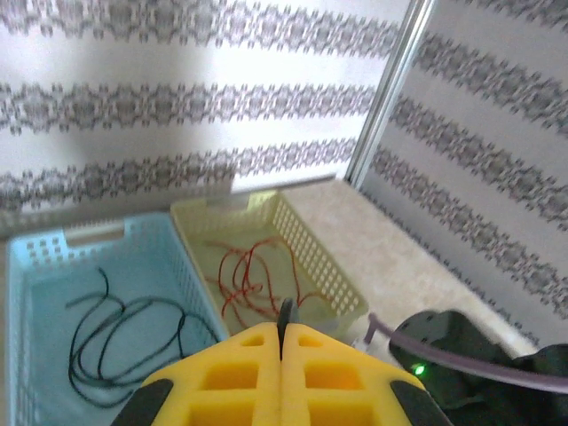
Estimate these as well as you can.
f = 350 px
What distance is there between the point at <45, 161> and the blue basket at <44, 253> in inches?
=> 5.9 inches
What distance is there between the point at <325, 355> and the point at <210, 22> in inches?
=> 22.9 inches
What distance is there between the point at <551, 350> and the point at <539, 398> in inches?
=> 1.7 inches
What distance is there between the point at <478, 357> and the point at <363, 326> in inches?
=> 11.9 inches
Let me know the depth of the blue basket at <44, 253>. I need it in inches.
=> 19.0 inches
